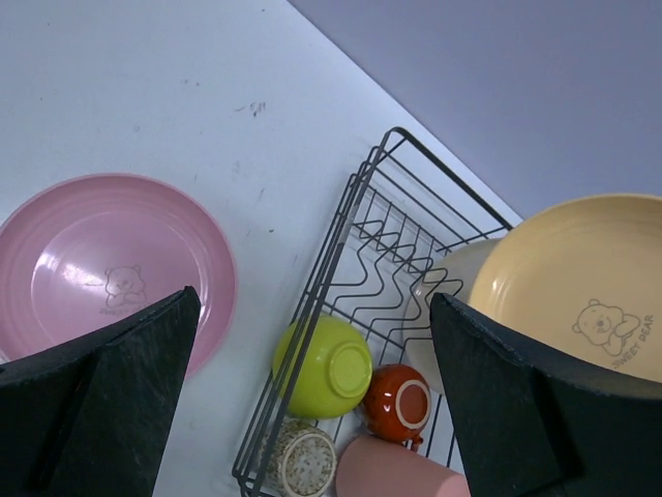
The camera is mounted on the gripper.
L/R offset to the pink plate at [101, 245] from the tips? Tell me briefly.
Something like 20.2 cm left.
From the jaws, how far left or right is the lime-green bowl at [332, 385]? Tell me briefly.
0.8 cm right, approximately.
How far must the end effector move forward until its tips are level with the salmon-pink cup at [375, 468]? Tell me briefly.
Approximately 0.8 cm.
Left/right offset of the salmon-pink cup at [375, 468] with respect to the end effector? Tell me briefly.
Should be 5.2 cm right.
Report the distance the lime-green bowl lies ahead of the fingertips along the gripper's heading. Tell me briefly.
Approximately 6.3 cm.
